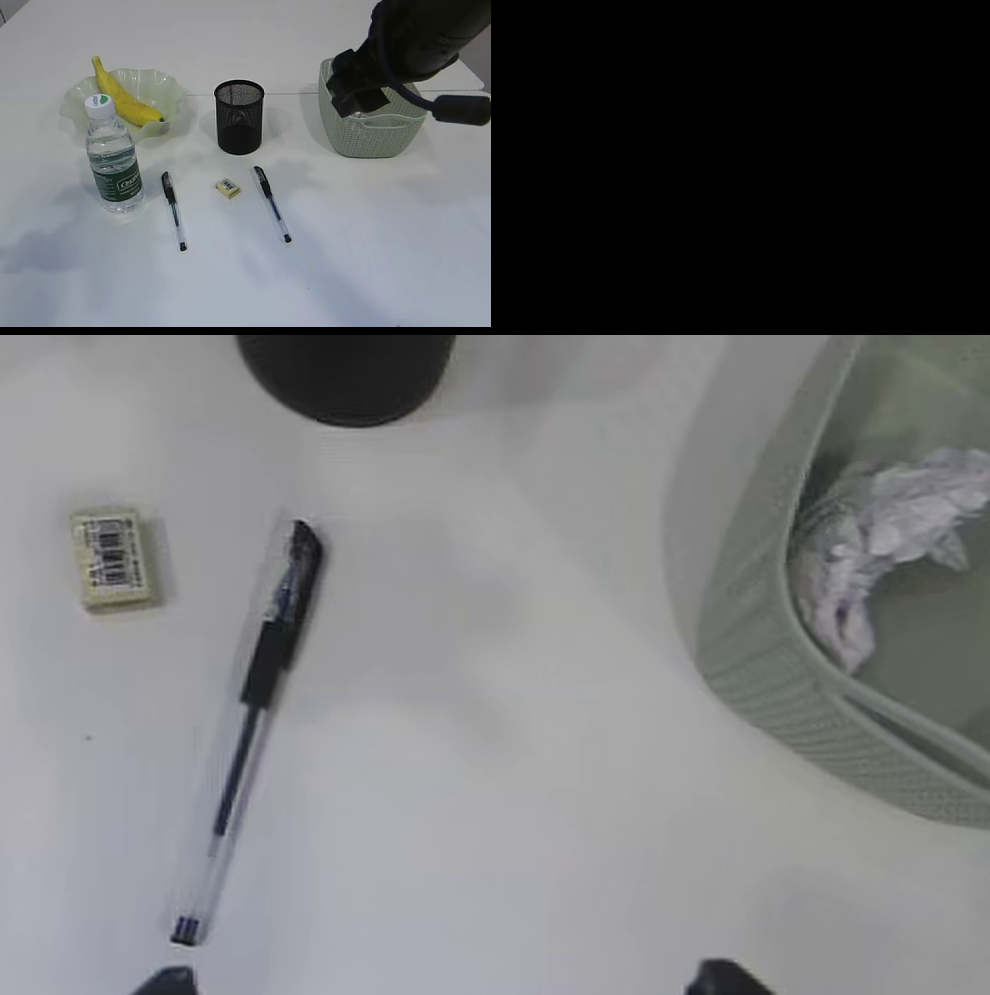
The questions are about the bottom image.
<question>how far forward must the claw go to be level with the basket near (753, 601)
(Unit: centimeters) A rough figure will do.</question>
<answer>Approximately 19 centimeters.</answer>
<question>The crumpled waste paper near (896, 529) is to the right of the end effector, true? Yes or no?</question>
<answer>yes</answer>
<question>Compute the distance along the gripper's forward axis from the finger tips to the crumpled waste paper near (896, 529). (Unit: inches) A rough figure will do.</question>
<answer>Around 9 inches forward.</answer>
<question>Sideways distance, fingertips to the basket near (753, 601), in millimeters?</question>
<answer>Should be 97 millimeters right.</answer>
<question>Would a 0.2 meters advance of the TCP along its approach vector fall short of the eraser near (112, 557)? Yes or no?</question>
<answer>yes</answer>
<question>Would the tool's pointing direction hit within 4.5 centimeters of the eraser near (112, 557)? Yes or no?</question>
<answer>no</answer>
